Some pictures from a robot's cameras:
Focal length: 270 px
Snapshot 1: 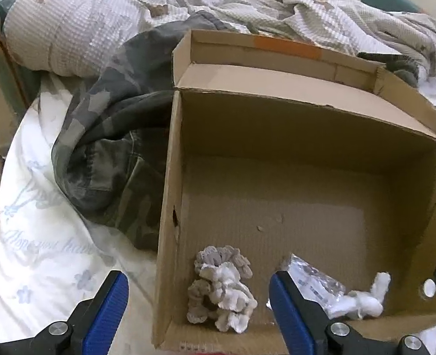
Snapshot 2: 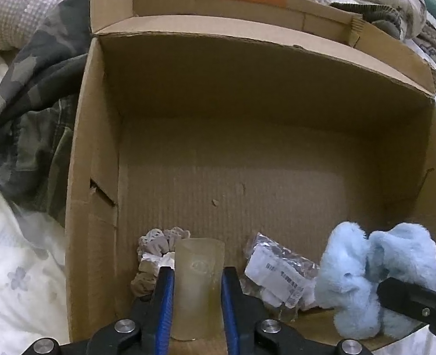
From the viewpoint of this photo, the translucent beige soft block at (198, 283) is 0.110 metres away.
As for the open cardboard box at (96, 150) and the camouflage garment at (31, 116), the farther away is the camouflage garment.
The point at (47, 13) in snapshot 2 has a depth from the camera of 0.261 metres.
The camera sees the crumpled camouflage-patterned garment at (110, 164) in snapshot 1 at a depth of 0.256 metres.
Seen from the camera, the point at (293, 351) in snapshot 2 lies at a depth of 0.062 metres.
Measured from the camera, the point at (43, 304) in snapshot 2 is 0.161 metres away.
